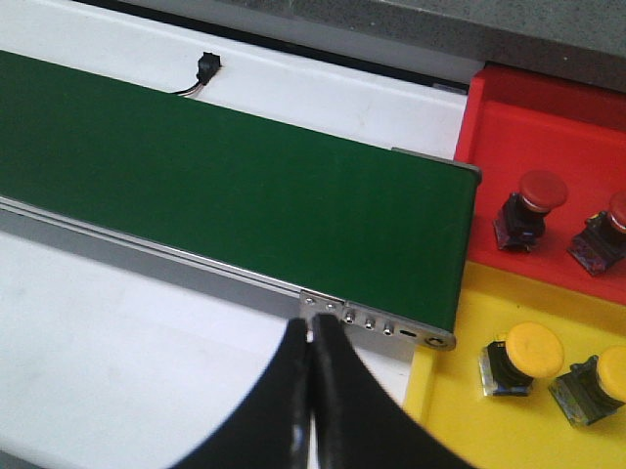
<question>Ignoring the half of the frame that the red button seen at (542, 188) is in, which half remains to look at, right or left? Answer in JSON.</question>
<answer>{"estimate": "left"}</answer>
<question>With y growing downward, would a filter keeping objects whose y is greater than the y of the yellow button seen at (533, 347) keep the red button seen at (542, 188)? Answer in JSON.</question>
<answer>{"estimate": "no"}</answer>
<question>With the camera held level facing north, which way from centre lies the yellow button seen at (533, 347), east or west? Answer in JSON.</question>
<answer>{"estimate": "east"}</answer>
<question>To push the yellow button seen at (533, 347) off the farther of the photo's left and right edges, which side of it do I poke, right or left? Answer in JSON.</question>
<answer>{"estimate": "right"}</answer>
